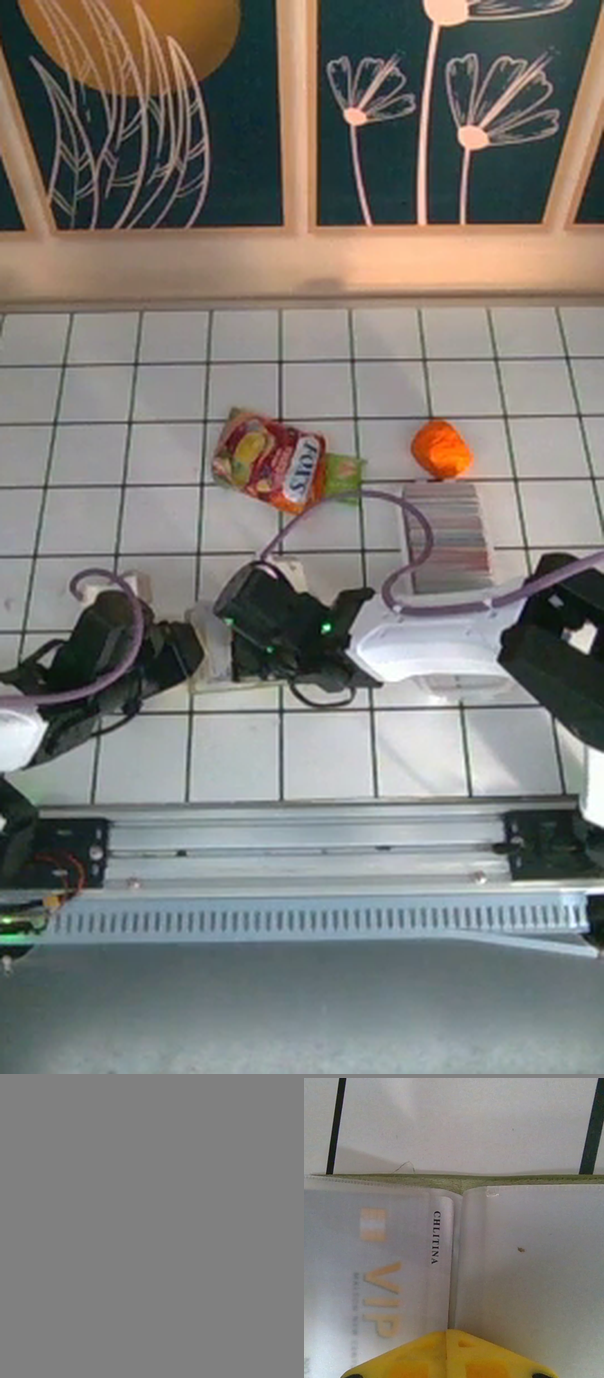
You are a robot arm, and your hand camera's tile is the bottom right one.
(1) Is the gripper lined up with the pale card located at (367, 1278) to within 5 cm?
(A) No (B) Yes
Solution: B
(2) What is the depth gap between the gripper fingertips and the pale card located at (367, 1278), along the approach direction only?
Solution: 1.0 cm
